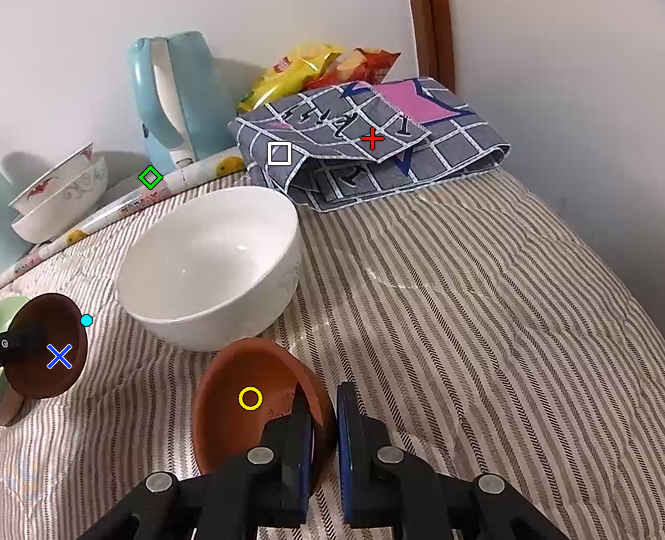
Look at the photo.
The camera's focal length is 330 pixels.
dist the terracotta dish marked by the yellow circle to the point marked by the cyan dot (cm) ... 23.5
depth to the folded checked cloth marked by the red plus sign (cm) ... 32.3
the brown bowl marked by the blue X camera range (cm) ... 15.1
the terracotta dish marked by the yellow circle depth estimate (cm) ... 12.2
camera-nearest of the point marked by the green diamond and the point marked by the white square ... point marked by the white square
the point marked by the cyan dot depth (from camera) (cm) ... 24.4
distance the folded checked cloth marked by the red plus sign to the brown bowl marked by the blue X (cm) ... 33.7
